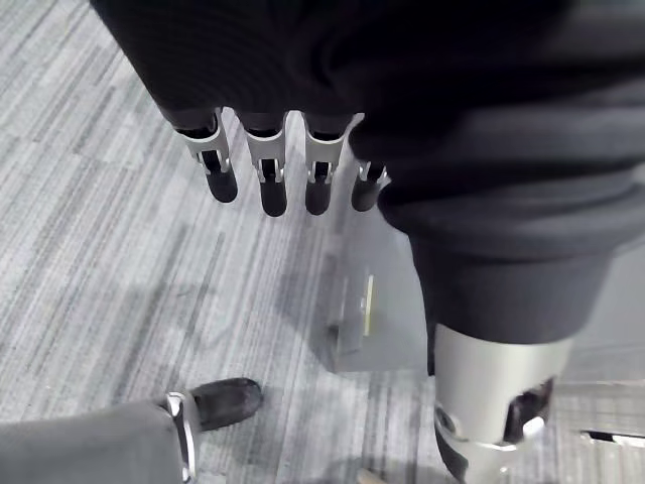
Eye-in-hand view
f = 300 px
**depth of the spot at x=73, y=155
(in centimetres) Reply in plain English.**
The spot at x=73, y=155 sits 58.6 cm from the camera.

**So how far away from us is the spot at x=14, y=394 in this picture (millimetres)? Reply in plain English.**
The depth of the spot at x=14, y=394 is 445 mm.

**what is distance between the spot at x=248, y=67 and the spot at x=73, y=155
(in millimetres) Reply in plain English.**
The distance from the spot at x=248, y=67 to the spot at x=73, y=155 is 720 mm.

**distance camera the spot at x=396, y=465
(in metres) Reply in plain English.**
Measured from the camera, the spot at x=396, y=465 is 0.527 m away.

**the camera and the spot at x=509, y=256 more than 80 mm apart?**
no

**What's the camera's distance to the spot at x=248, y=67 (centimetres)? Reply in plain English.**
The camera is separated from the spot at x=248, y=67 by 6.7 cm.

